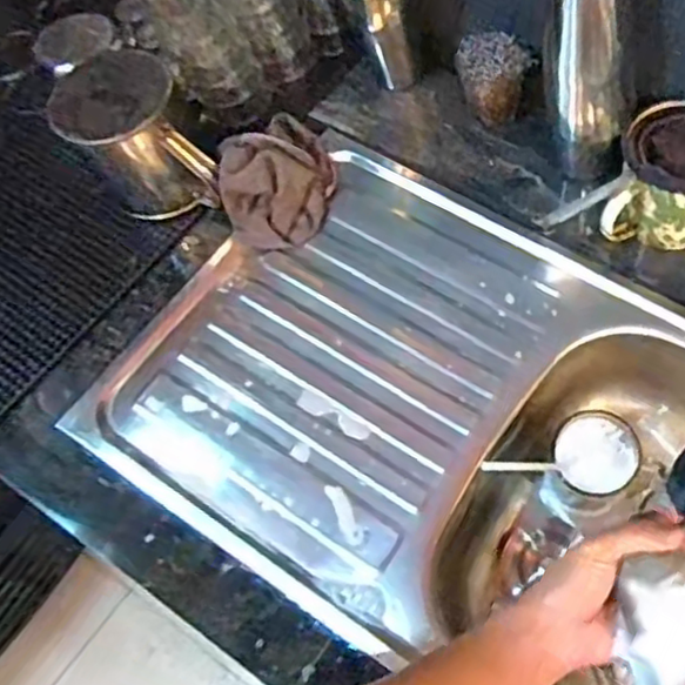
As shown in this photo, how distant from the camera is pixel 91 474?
74.6 centimetres

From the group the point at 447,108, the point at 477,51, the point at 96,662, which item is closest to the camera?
the point at 477,51

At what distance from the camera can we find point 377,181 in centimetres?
97.6

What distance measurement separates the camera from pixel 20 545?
1428mm

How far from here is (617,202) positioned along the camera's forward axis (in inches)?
25.40

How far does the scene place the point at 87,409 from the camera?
75.3 centimetres

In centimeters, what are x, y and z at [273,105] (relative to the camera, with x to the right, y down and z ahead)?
(-6.9, -25.8, 85.9)

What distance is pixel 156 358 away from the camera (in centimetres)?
77.8

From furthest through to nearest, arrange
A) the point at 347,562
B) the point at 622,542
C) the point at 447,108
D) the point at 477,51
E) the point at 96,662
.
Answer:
the point at 96,662 > the point at 447,108 > the point at 477,51 > the point at 347,562 > the point at 622,542

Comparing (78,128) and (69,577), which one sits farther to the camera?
(69,577)

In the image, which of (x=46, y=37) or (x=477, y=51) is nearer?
(x=477, y=51)

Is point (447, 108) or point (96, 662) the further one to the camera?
point (96, 662)

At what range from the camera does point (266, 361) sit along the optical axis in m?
0.740

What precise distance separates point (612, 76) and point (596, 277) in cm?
18.6

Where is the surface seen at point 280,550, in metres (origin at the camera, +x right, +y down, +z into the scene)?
(-0.046, 0.169, 0.654)

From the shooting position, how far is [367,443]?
2.238ft

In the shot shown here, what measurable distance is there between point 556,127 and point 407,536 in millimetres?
400

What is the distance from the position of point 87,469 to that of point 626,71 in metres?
0.598

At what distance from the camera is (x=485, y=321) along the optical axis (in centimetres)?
71.4

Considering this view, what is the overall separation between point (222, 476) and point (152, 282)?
0.236 metres

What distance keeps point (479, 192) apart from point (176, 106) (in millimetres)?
313

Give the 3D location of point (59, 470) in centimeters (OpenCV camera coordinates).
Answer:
(-24.2, 11.3, 74.9)

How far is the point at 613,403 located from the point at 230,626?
0.418 metres
